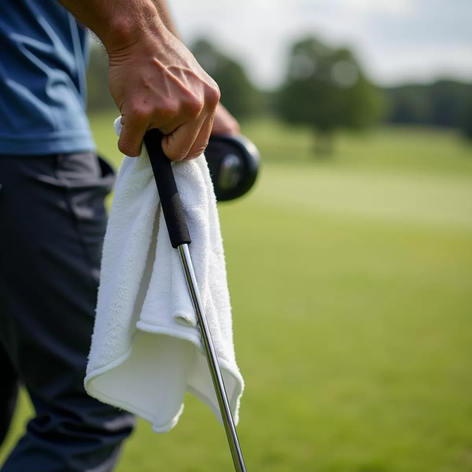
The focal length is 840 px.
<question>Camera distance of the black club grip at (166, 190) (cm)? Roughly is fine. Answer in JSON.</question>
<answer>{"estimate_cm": 76}</answer>
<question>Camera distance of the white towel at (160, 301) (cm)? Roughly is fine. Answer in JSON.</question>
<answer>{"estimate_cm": 76}</answer>
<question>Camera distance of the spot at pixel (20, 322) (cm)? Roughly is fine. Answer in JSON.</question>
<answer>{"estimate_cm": 83}</answer>
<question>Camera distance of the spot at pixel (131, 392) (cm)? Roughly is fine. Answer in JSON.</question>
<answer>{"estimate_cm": 84}</answer>
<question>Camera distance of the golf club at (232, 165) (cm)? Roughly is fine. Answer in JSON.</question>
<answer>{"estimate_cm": 96}</answer>
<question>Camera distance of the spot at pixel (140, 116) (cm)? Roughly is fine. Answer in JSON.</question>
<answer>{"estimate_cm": 73}</answer>
